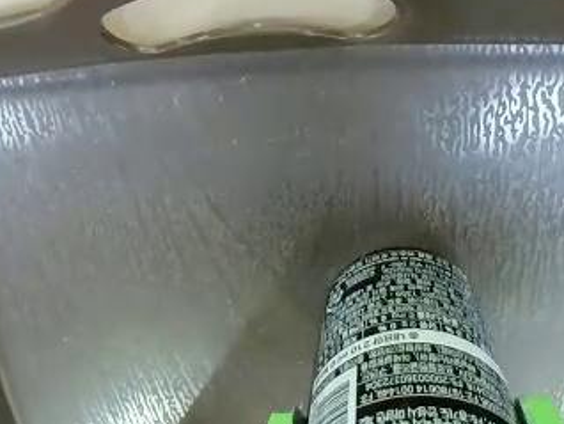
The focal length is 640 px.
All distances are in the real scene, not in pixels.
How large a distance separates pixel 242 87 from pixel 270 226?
45 mm

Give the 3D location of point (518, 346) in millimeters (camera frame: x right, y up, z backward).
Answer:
(82, -47, -211)

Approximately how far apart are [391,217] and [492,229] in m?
0.033

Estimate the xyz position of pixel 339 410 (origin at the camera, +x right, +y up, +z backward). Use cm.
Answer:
(1.1, -4.2, -13.0)

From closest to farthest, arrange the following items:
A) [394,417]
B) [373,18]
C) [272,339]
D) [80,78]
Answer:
1. [394,417]
2. [373,18]
3. [80,78]
4. [272,339]

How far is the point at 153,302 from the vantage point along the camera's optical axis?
224 millimetres

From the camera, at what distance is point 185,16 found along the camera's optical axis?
18.9cm

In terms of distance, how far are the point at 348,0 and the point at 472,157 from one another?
0.061 m

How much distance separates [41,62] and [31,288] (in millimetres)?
85

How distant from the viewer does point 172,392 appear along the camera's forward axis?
237 millimetres

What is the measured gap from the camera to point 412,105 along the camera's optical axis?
0.189m

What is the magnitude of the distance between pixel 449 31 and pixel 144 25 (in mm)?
92

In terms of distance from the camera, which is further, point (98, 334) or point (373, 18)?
point (98, 334)

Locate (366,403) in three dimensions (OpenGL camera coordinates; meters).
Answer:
(0.017, -0.039, -0.127)

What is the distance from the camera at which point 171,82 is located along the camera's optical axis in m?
0.197

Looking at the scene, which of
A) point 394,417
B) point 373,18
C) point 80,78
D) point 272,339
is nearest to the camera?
point 394,417

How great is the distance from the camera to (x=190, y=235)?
214mm

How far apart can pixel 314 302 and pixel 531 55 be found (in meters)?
0.107

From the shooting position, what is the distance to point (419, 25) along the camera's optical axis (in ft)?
0.577

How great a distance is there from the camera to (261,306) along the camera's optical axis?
21.9 cm

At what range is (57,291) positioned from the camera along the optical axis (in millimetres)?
230

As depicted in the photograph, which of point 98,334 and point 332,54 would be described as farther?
point 98,334

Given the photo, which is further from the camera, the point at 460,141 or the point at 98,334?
the point at 98,334
